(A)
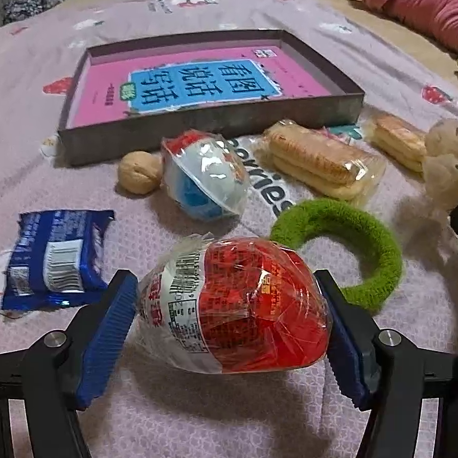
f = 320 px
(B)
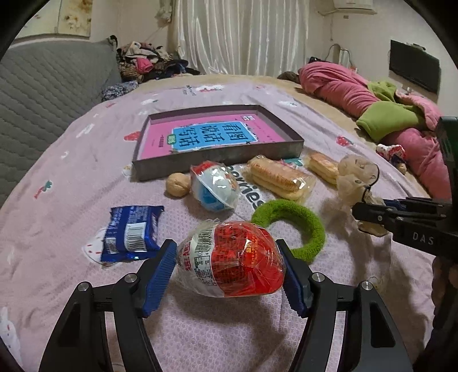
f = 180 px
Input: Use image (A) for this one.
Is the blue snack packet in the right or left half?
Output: left
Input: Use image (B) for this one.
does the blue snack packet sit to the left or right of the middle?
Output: left
